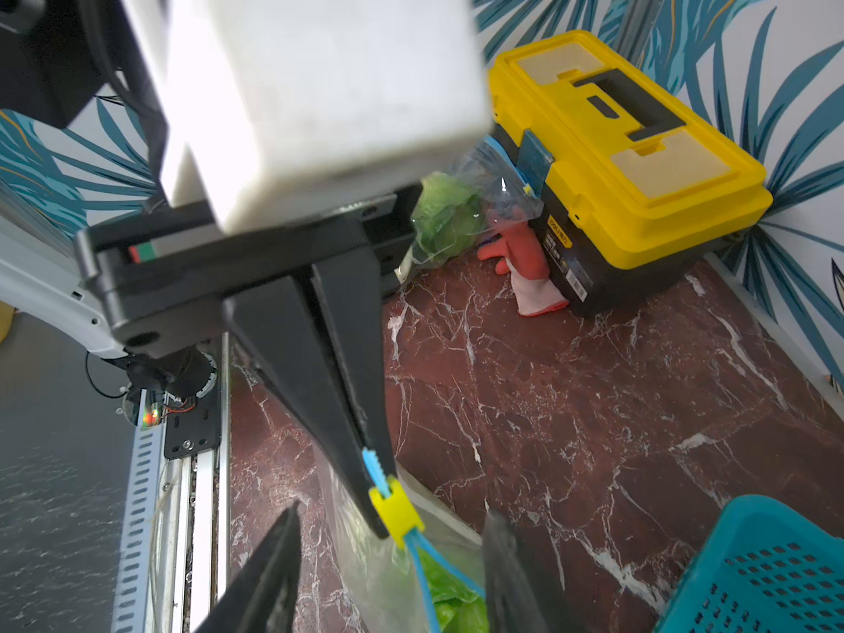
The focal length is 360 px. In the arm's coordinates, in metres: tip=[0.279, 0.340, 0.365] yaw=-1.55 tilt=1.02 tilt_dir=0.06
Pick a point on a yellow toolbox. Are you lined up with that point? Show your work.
Yellow toolbox: at (647, 185)
Going straight down, the gripper lands at: (392, 528)
Gap right in the image ≈ 0.251 m
Gap up in the image ≈ 0.299 m
Image right, in the arm's axes = (cos(yaw), sin(yaw)) = (cos(-1.55), sin(-1.55)) = (0.021, -1.000)
Image up, in the arm's axes = (-sin(yaw), cos(yaw)) = (1.000, 0.021)
Move = gap right × image right + gap up × image up = 0.251 × (0.021, -1.000) + 0.299 × (1.000, 0.021) = (0.304, -0.245) m
Goal = tip + move = (0.279, 0.340) + (0.304, -0.245) = (0.583, 0.095) m
Length of the move = √(0.304² + (-0.245)²) = 0.390 m
Lined up (within 0.02 m)? 0.390 ≥ 0.02, so no
